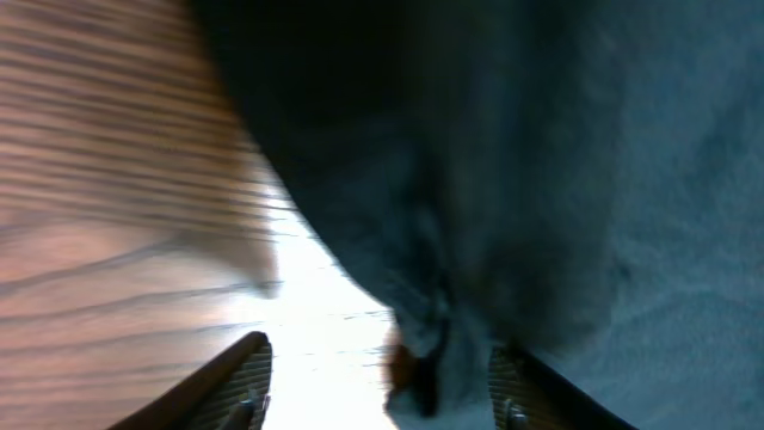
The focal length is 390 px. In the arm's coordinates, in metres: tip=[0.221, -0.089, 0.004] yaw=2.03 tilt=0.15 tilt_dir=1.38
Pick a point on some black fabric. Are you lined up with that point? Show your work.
Black fabric: pixel (510, 142)
Going straight down, the gripper lands at: (373, 302)
Error right in the picture ≈ 0.032 m
Error up in the picture ≈ 0.047 m
Picture right, in the arm's axes = (cos(yaw), sin(yaw)) = (cos(2.03), sin(2.03)) = (-0.443, 0.896)
Picture up, in the arm's axes = (-sin(yaw), cos(yaw)) = (-0.896, -0.443)
Move = error right · picture right + error up · picture up = 0.032 · (-0.443, 0.896) + 0.047 · (-0.896, -0.443) = (-0.056, 0.008) m
New position = tip + move = (0.221, -0.089) + (-0.056, 0.008) = (0.165, -0.081) m
Distance to move = √((-0.056)² + 0.008²) = 0.057 m
Lined up (within 0.02 m)? 0.057 ≥ 0.02, so no
